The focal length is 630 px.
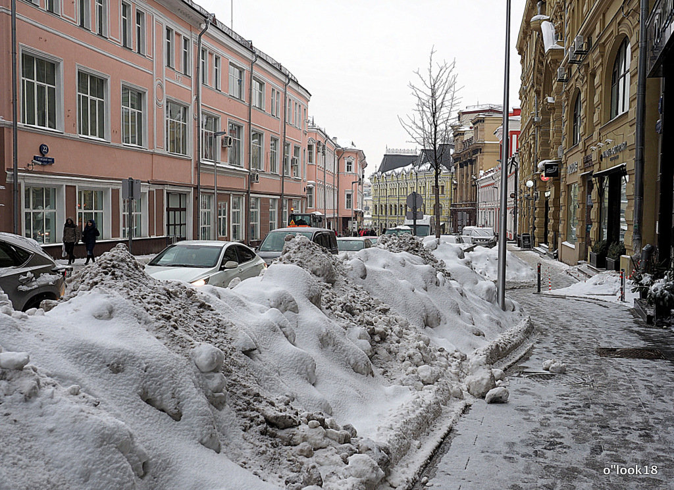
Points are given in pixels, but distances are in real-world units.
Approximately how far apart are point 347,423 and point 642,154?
1439 centimetres

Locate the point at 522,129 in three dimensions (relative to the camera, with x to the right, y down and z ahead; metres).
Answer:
(16.02, -9.96, 54.66)

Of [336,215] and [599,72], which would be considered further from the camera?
[336,215]

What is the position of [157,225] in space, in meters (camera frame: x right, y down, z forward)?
(-8.47, -0.93, 29.86)

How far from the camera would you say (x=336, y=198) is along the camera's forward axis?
7900 cm

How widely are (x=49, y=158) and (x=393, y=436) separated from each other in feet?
66.4

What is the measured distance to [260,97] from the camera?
43875 mm

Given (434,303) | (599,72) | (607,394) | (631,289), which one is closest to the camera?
(607,394)

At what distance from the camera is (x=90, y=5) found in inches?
961

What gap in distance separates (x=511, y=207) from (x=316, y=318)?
6164 cm

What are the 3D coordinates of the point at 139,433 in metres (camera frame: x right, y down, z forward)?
(-1.14, 1.09, 3.67)

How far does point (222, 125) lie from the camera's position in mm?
37250

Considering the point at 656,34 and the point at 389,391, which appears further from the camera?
the point at 656,34

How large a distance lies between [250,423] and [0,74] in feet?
63.5

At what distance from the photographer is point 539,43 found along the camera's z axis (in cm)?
4078

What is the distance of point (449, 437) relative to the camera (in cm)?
579

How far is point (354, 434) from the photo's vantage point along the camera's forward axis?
190 inches

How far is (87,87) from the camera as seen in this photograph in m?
24.6

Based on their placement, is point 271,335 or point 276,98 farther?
point 276,98

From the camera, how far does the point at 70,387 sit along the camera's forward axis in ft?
11.4

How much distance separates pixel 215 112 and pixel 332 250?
21.6 m

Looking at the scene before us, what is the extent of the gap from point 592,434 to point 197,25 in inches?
1268

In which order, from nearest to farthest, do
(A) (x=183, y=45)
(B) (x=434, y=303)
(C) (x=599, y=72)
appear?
(B) (x=434, y=303) → (C) (x=599, y=72) → (A) (x=183, y=45)
